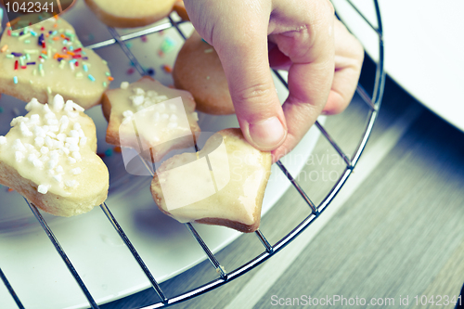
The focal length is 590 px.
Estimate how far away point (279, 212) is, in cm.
28.4
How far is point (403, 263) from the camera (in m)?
0.276
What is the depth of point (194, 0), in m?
0.236
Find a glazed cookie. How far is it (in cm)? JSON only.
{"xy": [215, 183], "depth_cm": 24.2}
